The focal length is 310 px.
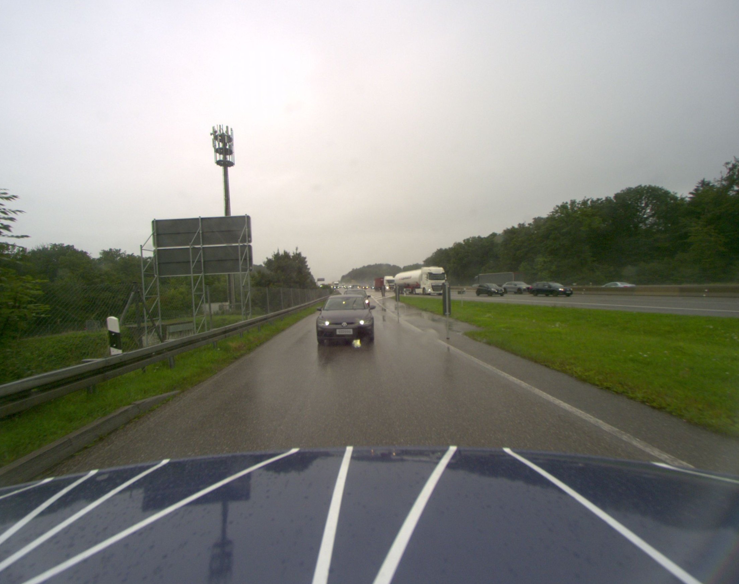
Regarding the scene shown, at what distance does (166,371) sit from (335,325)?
4149mm

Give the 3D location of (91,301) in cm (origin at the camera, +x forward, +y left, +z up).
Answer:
(453, 439, -14)

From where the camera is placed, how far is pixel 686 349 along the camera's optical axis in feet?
23.7

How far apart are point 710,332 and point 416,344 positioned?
8.35 metres

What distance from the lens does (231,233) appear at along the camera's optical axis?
13395 mm

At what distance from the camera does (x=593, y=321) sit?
12826 mm

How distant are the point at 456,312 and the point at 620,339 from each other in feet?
29.1

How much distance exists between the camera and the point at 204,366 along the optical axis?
21.8ft

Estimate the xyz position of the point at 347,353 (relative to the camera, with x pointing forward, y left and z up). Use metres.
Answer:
(8.31, 0.63, -1.68)

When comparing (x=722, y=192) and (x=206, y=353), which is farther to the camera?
(x=722, y=192)

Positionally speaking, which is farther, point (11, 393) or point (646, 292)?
point (646, 292)

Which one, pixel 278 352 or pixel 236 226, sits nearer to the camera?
pixel 278 352

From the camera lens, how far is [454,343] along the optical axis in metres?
9.18

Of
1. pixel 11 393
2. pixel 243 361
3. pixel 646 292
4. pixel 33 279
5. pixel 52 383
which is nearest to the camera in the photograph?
pixel 11 393

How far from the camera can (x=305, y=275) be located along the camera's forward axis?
3751cm

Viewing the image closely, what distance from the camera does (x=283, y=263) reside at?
117 ft

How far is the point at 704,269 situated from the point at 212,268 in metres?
92.9

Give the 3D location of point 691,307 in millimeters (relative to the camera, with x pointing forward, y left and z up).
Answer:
(16291, -15845, -778)

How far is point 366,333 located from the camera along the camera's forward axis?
9122mm

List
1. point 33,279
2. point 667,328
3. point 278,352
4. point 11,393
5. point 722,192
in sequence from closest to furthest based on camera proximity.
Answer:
point 11,393, point 278,352, point 667,328, point 33,279, point 722,192

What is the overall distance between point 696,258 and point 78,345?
318 feet

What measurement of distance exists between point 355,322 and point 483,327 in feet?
17.8

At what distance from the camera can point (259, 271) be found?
34736mm
